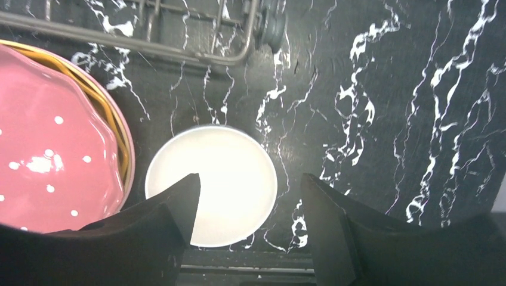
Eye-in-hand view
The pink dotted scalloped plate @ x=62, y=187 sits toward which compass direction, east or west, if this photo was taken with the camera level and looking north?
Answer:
west
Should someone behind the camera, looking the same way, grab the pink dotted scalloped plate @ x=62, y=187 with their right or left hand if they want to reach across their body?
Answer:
right
